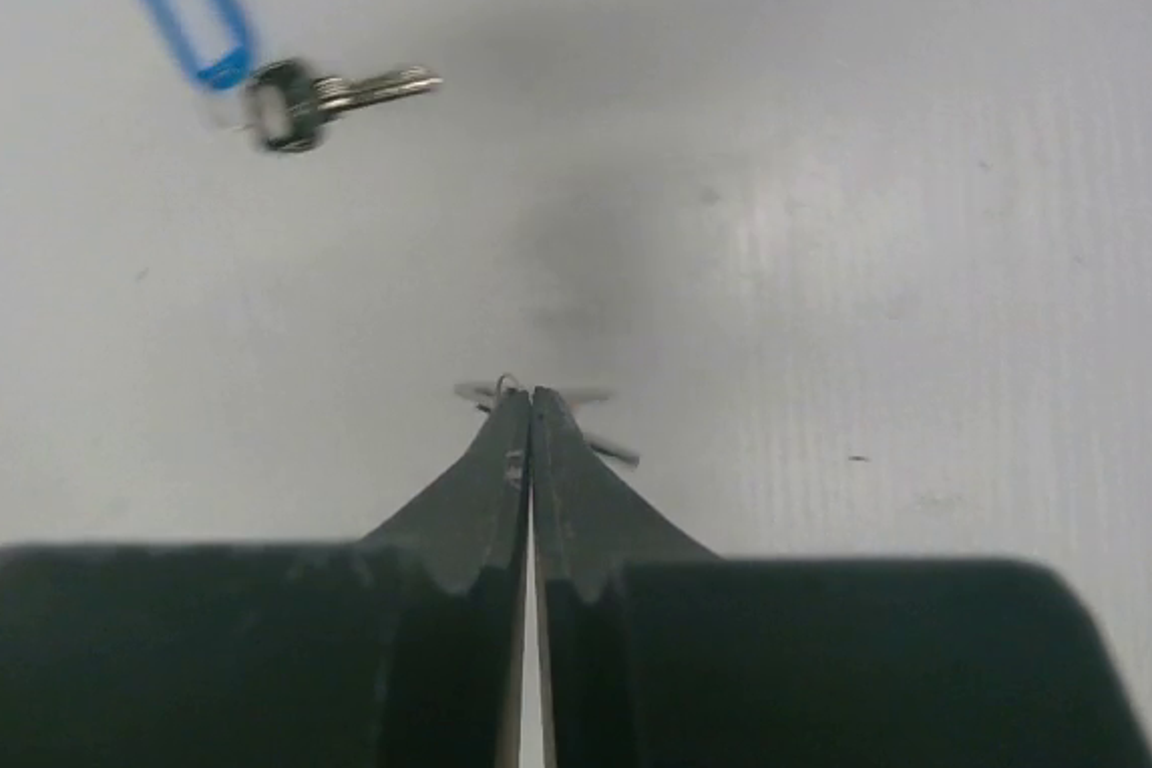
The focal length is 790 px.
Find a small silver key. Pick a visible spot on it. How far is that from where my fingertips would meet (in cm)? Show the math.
Where the fingertips would meet: pixel (529, 407), depth ≈ 14.9 cm
Small silver key: pixel (290, 103), depth ≈ 21.9 cm
Ahead = object depth − fingertip depth = 21.9 − 14.9 = 7.0 cm
Right of the fingertips ≈ -6.8 cm
Down from the fingertips ≈ -7.7 cm
Total distance = √(ahead² + right² + down²) = √(7.0² + (-6.8)² + (-7.7)²) = 12.4 cm
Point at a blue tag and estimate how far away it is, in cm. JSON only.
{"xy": [202, 23], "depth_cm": 21.8}
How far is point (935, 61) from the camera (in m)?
0.196
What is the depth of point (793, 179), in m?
0.205
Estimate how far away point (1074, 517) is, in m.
0.210
